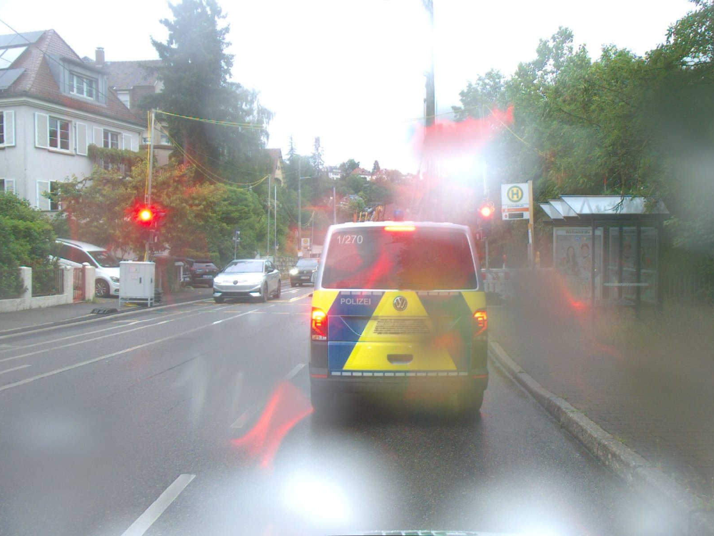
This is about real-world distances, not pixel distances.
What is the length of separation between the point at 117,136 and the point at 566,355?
34824 mm

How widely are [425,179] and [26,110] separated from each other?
104 ft

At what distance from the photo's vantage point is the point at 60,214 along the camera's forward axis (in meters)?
33.5

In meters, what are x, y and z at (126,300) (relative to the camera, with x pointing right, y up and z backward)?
(-7.24, -0.97, -22.89)

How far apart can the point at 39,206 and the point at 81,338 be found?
75.8ft

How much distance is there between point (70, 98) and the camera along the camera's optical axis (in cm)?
3669

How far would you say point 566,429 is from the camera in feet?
22.6

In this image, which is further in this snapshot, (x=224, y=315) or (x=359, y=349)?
(x=224, y=315)

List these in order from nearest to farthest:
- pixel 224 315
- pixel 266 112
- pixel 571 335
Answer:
pixel 571 335
pixel 224 315
pixel 266 112

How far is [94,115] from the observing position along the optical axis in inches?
1496

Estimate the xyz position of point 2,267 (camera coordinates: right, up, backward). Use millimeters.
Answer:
(-9267, 11, -19229)

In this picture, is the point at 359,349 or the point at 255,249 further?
the point at 255,249

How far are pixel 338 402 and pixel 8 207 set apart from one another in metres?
28.3

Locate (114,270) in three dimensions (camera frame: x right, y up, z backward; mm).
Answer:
(-8949, -93, -26930)

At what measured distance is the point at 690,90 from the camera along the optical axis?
13793mm

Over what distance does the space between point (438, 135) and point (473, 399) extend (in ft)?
170

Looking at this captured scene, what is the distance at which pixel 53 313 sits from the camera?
64.4ft

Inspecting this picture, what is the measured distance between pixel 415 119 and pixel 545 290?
259 inches

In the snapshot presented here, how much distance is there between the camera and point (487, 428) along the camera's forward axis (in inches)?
273

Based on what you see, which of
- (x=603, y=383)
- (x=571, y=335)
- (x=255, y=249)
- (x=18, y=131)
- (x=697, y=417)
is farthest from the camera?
(x=255, y=249)

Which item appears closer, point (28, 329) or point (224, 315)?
point (28, 329)

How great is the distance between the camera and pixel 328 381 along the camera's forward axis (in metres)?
6.93

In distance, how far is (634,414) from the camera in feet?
22.1
